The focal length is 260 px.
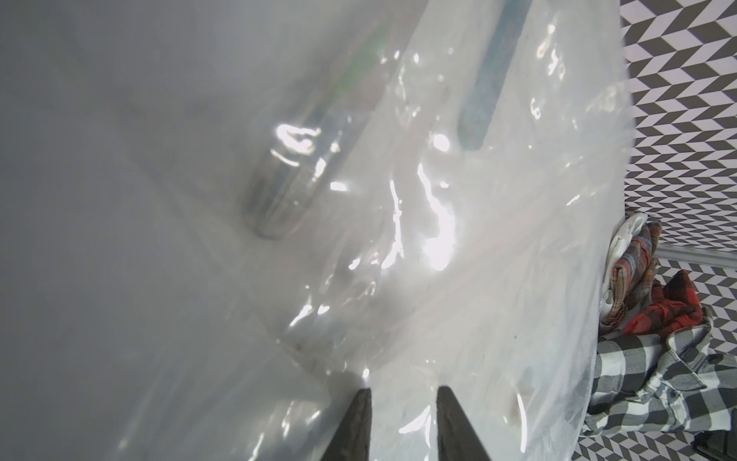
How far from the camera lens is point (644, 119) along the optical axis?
351mm

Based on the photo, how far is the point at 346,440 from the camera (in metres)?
0.066

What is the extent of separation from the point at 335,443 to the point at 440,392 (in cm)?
3.7

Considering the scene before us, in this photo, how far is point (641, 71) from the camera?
290 mm

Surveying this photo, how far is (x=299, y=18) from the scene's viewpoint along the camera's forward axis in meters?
0.061

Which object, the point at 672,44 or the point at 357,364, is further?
the point at 672,44

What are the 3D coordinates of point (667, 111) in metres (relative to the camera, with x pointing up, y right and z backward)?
(0.149, 0.375, -0.329)

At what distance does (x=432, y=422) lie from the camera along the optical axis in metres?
0.135

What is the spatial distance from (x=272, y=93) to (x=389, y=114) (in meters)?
0.035

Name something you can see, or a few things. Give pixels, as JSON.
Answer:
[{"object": "checked shirt", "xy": [658, 390]}, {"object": "vacuum bag", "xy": [438, 299]}]

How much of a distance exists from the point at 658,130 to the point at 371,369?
0.511 m

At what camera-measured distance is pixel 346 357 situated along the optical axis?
0.328 feet

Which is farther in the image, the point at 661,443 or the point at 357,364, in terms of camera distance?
the point at 661,443

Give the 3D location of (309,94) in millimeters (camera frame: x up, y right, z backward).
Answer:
(34, -16, -66)

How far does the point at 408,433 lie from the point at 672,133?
0.516 meters

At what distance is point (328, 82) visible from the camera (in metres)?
0.067

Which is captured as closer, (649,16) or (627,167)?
(649,16)

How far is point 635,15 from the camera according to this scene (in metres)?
0.242
